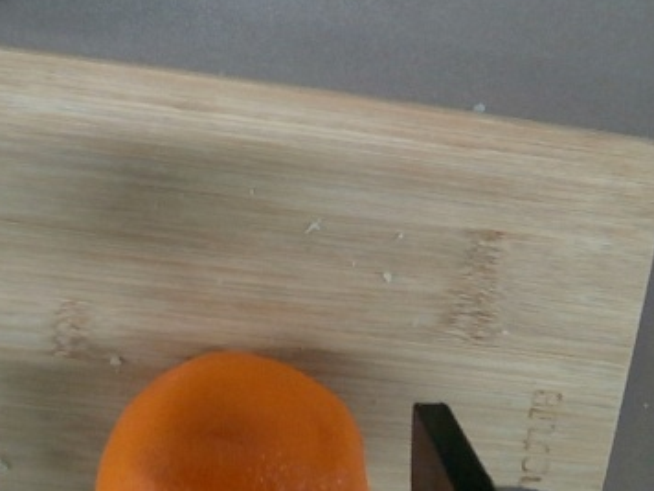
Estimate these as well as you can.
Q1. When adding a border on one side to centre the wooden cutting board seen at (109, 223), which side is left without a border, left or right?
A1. right

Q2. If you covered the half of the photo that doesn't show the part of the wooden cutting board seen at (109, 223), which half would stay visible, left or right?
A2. left

